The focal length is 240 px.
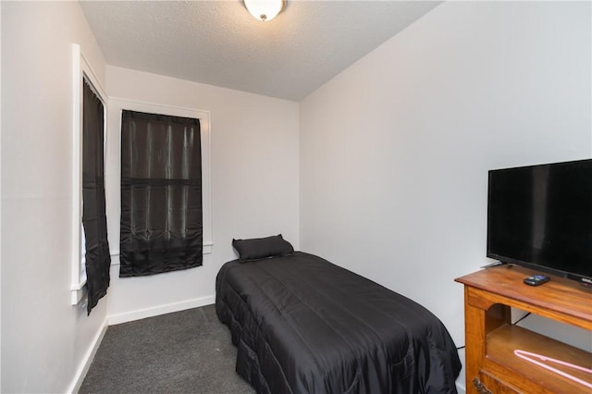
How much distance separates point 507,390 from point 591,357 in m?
0.38

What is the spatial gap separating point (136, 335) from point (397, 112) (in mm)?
3117

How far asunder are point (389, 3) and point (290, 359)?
91.9 inches

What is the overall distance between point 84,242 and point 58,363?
0.73m

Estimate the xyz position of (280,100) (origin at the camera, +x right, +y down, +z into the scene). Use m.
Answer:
(-0.21, -1.36, 3.42)

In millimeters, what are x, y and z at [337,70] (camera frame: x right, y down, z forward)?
(447, -1372, 2645)

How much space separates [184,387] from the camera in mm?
1679

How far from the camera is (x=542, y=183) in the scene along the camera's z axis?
1094mm

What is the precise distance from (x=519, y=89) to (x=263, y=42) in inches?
73.0

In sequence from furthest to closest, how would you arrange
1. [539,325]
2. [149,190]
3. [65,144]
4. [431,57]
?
[149,190], [431,57], [65,144], [539,325]

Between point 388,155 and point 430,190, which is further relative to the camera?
point 388,155

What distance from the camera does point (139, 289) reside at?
2631 mm

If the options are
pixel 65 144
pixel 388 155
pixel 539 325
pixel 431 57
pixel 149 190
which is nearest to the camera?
pixel 539 325

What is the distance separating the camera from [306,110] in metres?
3.36

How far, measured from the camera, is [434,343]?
58.5 inches

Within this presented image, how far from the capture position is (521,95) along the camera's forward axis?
52.2 inches

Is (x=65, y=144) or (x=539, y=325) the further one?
(x=65, y=144)

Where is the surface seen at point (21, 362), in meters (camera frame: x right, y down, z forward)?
(-1.18, 0.71, 1.04)

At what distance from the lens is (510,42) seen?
53.6 inches

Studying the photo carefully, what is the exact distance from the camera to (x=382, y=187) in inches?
86.0

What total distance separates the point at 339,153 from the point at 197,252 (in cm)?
200

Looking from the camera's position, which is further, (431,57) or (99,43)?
(99,43)

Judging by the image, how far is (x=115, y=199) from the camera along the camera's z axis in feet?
8.24
